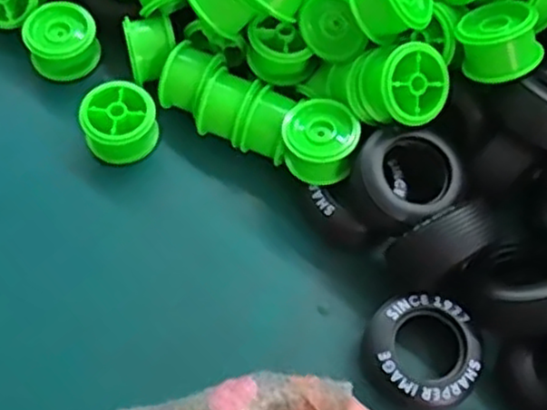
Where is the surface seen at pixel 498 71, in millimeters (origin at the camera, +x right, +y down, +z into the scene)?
(95, -56, 302)

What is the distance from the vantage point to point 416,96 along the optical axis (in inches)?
11.83

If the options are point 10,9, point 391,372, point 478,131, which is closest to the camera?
point 391,372

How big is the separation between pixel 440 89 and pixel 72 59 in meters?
0.182

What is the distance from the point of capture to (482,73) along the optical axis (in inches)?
11.99

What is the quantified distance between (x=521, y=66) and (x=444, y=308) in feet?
0.351

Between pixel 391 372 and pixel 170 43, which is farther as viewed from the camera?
pixel 170 43

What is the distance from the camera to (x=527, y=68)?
30.0 centimetres

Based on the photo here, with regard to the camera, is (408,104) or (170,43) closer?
(408,104)

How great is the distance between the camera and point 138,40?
348 millimetres

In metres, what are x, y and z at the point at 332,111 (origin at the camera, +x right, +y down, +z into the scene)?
(0.026, -0.042, 0.321)

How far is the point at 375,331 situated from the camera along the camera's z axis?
0.995 ft

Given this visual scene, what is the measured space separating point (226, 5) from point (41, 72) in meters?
0.105

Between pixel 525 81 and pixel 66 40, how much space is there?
0.216 metres

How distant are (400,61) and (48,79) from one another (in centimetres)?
18.1

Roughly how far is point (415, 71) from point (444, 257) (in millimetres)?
78

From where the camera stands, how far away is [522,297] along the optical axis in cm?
28.7

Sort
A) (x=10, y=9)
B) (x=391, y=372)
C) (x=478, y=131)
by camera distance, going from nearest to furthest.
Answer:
1. (x=391, y=372)
2. (x=478, y=131)
3. (x=10, y=9)

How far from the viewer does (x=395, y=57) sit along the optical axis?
294 mm

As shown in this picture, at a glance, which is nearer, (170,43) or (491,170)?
(491,170)

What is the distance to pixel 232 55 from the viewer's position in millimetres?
366

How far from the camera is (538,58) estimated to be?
30.0cm

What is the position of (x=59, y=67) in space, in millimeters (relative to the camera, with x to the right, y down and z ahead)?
(-106, -68, 364)
